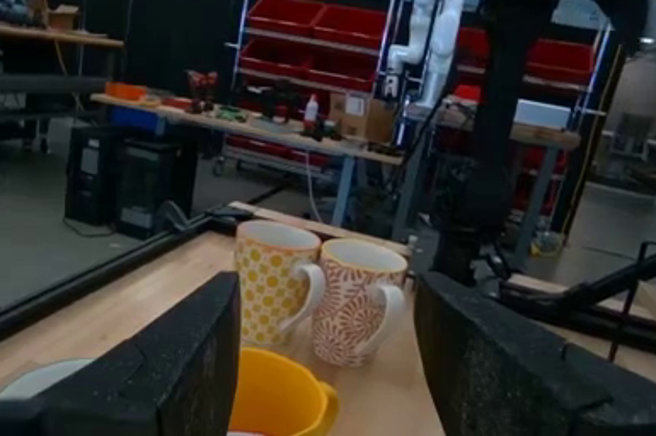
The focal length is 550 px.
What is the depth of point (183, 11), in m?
4.95
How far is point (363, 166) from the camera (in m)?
3.60
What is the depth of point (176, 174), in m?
3.68
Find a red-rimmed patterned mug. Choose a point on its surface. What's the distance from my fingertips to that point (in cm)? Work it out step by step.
Where the fingertips would meet: at (338, 302), depth: about 11.0 cm
Red-rimmed patterned mug: at (360, 310), depth: about 51.7 cm
Ahead = object depth - fingertip depth = 51.7 - 11.0 = 40.7 cm
Right of the fingertips: about 5.9 cm
Down from the fingertips: about 7.9 cm
Distance = sqrt(ahead^2 + right^2 + down^2) = sqrt(40.7^2 + 5.9^2 + 7.9^2) = 41.9 cm
